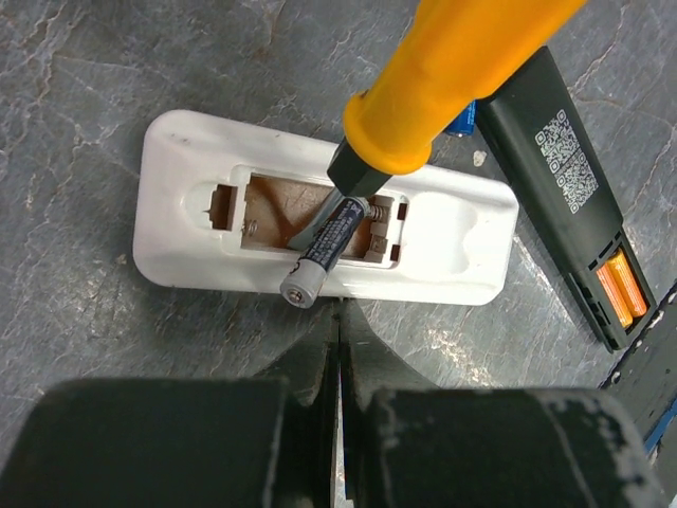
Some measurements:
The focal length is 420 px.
Going by depth from the camera, is the black remote seen at column 561, row 180 the nearer one relative to the orange-handled screwdriver seen at column 444, row 74?
No
Please tell me the depth of the surface at column 32, row 149 as seen from the camera. Use a full sentence.
In camera coordinates, the surface at column 32, row 149 has a depth of 4.3 in.
quick check: the white remote control seen at column 455, row 238 or the surface at column 416, row 101 closer to cam? Use a full sentence.
Out of the white remote control seen at column 455, row 238 and the surface at column 416, row 101, closest to the camera is the surface at column 416, row 101.
What distance separates the surface at column 548, row 357 from the camera? Use a full sentence.
From where the picture was taken, the surface at column 548, row 357 is about 8.0 in away.
Calculate the distance from the orange-handled screwdriver seen at column 444, row 74 to the surface at column 299, row 171. Use a full sentence.
The actual distance between the orange-handled screwdriver seen at column 444, row 74 and the surface at column 299, row 171 is close to 2.7 in.
i need the depth for the surface at column 156, row 328
Use a full sentence.
Along the camera's viewing axis, the surface at column 156, row 328 is 5.1 in out.
Report the depth value at the surface at column 334, row 19. Use a full sentence.
Along the camera's viewing axis, the surface at column 334, row 19 is 5.4 in out.
